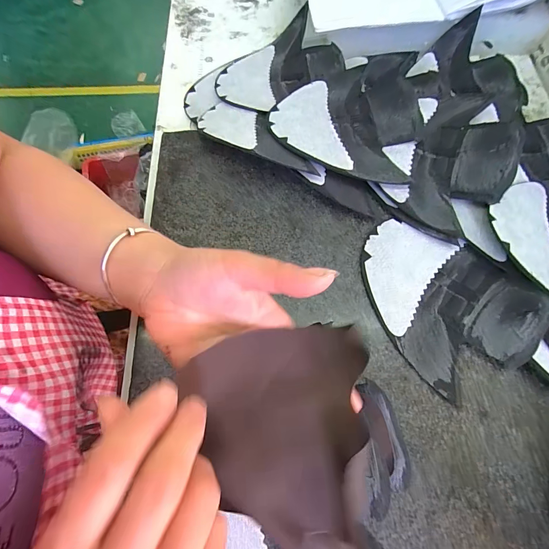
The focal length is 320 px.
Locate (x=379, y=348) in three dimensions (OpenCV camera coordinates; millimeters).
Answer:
(98, 69, 300)

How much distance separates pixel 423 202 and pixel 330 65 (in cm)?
22.7

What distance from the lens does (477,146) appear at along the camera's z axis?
35.2cm

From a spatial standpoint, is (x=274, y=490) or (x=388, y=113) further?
(x=388, y=113)

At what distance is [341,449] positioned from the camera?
20.5 centimetres

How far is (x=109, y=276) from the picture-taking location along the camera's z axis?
228 millimetres

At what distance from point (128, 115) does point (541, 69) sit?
1.371 meters

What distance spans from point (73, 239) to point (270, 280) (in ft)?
0.527

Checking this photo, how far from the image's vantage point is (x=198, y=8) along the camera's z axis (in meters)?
0.507

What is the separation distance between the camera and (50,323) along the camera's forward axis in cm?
21.3

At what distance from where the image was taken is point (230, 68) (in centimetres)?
44.7

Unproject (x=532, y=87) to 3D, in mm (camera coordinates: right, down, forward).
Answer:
(350, -255, 451)

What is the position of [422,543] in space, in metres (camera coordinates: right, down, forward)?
(0.114, 0.207, 0.246)

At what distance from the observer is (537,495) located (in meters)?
0.259

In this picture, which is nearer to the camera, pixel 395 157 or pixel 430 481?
pixel 430 481

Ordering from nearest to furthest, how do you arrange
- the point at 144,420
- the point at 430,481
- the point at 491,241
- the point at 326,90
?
the point at 144,420
the point at 430,481
the point at 491,241
the point at 326,90

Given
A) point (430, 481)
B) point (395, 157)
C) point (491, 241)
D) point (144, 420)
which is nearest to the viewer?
point (144, 420)

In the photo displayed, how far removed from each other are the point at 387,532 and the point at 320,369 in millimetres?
151

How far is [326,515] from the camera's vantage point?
19.6 centimetres

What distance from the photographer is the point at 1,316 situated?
0.181m

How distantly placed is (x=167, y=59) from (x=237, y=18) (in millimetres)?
132

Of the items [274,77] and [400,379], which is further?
[274,77]

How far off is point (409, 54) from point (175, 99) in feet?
1.078
